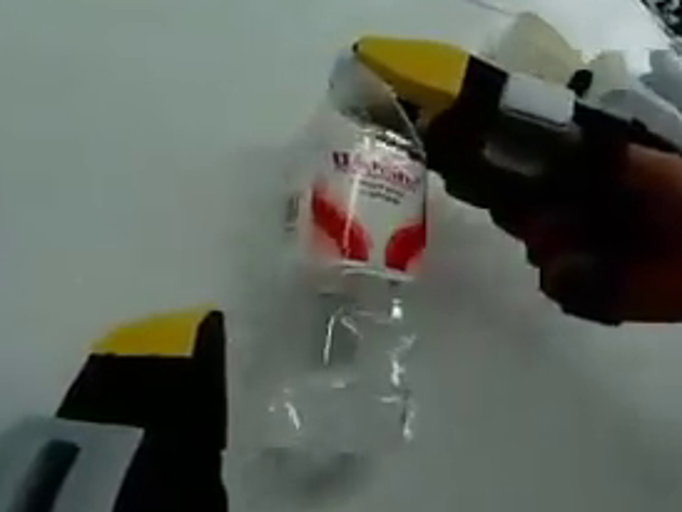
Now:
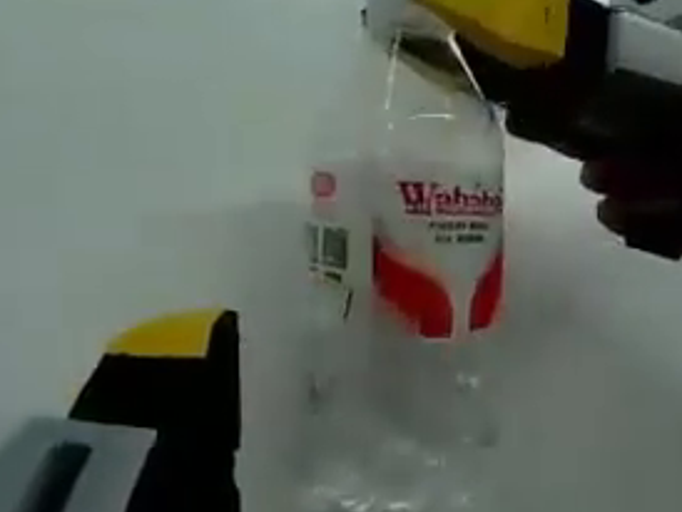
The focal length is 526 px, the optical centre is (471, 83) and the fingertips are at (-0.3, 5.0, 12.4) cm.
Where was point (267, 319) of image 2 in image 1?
[248, 312]
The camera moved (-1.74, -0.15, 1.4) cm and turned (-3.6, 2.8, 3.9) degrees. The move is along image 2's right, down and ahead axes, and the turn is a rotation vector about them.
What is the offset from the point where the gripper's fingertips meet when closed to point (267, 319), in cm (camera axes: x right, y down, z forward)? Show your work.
In image 1: (248, 312)
Lens distortion: too large to triangulate
Depth ≈ 17.2 cm
Right of the camera ≈ -7.6 cm
Down from the camera ≈ 8.8 cm
Offset = (right, down, depth) - fingertips = (-7.6, 8.8, 17.2) - (-0.3, 5.0, 12.4) = (-7.3, 3.8, 4.8) cm
Between the fingers? no
